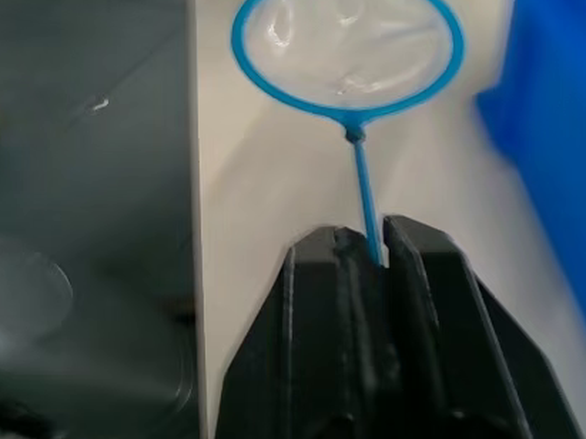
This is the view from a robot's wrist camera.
### What distance separates the spot at pixel (498, 147) from the camera? No need to be exact.
About 25 cm

### Estimate the camera's range to the spot at pixel (40, 327). No need to be exact.
About 38 cm

### How far away from the viewer does the spot at pixel (220, 119) sit? No need to be exact.
About 29 cm

### What distance separates the spot at pixel (281, 76) from the camera? No need to be exact.
About 17 cm

### The spot at pixel (529, 287) — depth? No need to be exact.
About 21 cm

### The spot at pixel (328, 66) — depth? No need to be exact.
About 17 cm

